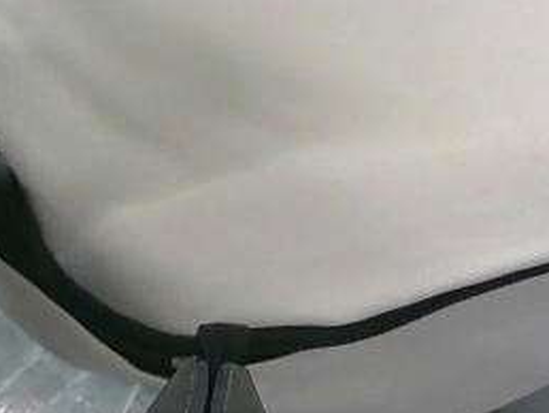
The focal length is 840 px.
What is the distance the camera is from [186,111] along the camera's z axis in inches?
8.74

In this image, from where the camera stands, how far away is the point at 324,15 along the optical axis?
0.214 metres

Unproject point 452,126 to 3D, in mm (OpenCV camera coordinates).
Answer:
(41, -18, 200)

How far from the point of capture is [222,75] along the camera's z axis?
21.9 cm

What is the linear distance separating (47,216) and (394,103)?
0.099 metres

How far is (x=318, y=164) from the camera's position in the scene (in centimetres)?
20.8

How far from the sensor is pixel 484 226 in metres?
0.186

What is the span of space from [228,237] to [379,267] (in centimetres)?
4.1

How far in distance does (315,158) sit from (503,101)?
4.6 centimetres

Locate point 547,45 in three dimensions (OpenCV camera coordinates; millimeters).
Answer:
(63, -37, 199)

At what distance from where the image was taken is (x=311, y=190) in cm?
20.6

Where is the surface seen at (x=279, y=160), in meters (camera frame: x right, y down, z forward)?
(0.001, -0.011, 0.213)

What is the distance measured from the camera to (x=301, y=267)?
0.200m

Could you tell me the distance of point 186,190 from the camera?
220 mm

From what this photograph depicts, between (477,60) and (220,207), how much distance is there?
0.236ft

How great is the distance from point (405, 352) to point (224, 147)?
7.5 cm

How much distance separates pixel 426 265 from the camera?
0.187 meters
